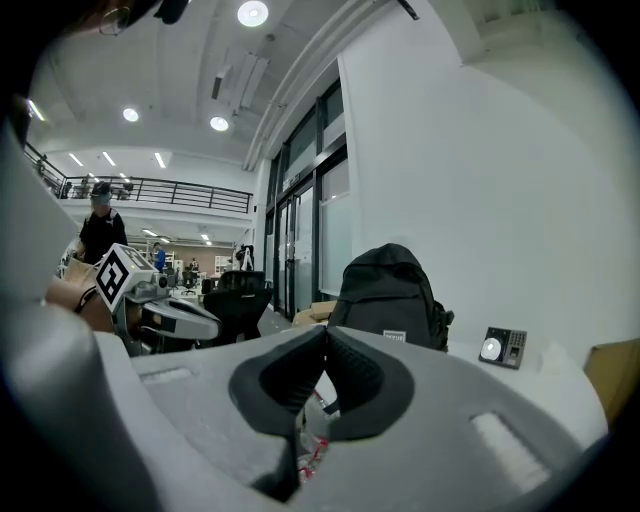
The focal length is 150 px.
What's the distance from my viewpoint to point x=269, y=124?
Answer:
About 315.4 centimetres.
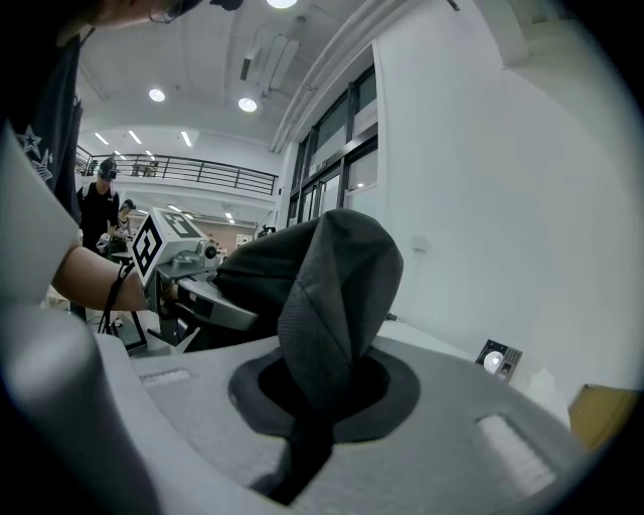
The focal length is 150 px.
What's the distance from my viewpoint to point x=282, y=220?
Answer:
About 414.2 centimetres.
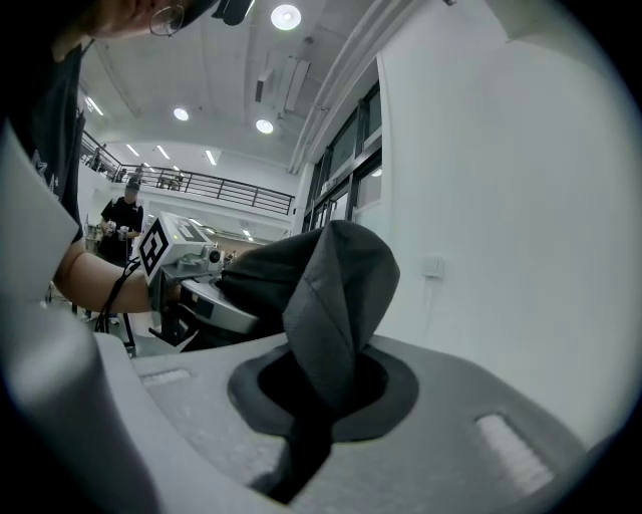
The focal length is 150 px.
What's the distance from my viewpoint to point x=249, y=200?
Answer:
About 451.3 centimetres.
